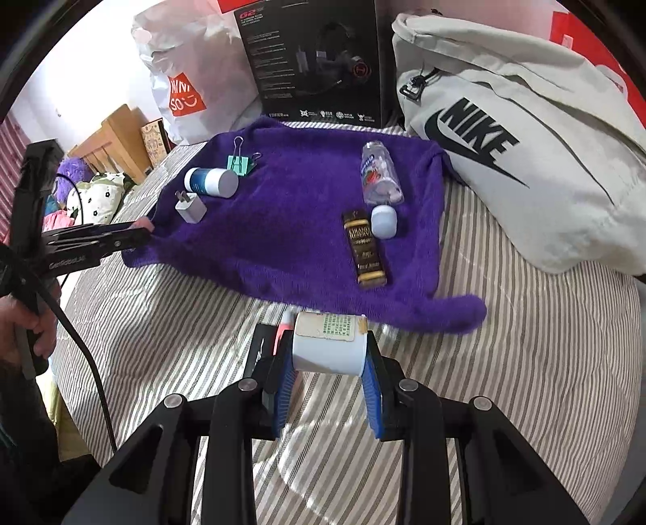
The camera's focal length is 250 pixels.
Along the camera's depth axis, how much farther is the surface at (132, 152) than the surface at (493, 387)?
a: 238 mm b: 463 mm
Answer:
b
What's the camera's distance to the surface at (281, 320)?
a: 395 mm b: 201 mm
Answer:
b
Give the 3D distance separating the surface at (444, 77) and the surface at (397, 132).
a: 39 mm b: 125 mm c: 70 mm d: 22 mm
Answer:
b
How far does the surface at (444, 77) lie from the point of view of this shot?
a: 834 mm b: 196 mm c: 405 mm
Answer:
b
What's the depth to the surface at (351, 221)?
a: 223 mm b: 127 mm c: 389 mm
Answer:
a
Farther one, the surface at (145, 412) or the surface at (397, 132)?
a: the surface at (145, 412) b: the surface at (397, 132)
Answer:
b
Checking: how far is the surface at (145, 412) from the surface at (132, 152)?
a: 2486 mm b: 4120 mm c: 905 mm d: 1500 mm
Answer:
c
